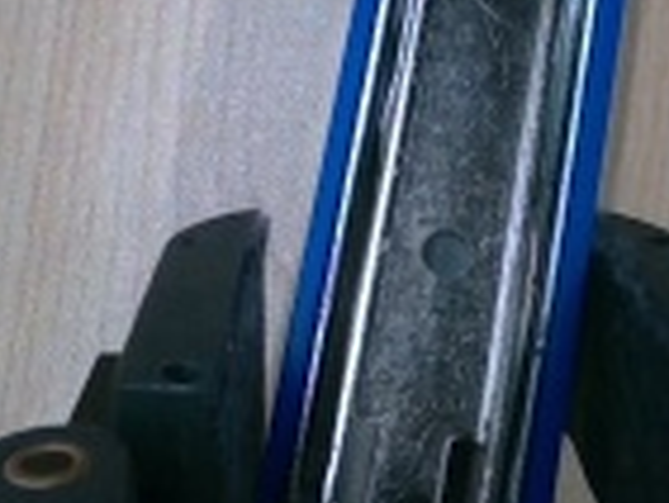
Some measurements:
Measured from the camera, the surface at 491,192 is 8.4 centimetres away.
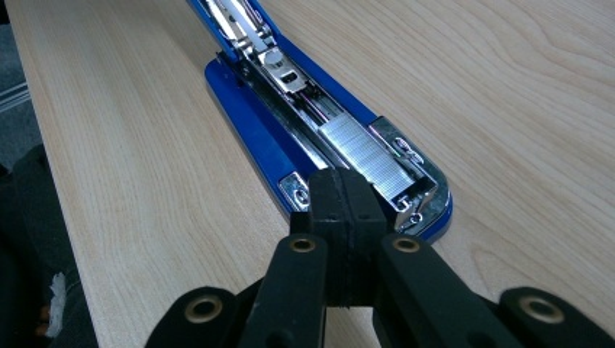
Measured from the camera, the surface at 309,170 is 12.2 centimetres away.
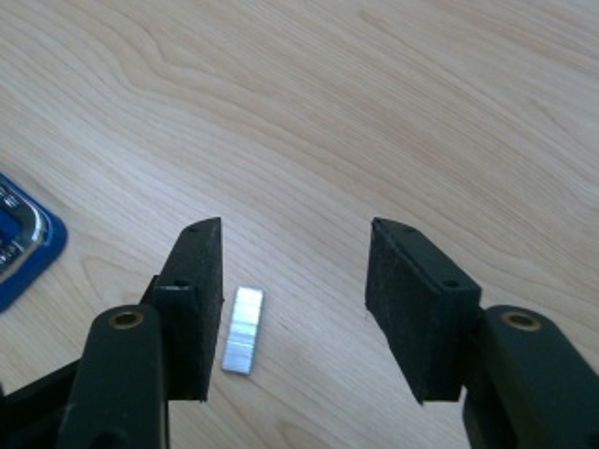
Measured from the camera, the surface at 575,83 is 25.4 centimetres away.
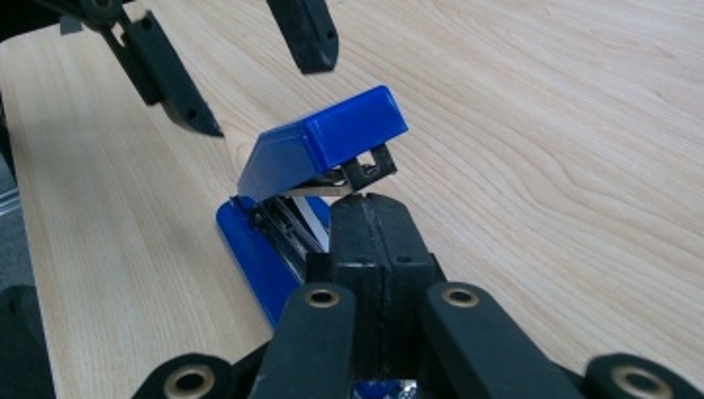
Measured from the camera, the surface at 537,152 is 24.3 centimetres away.
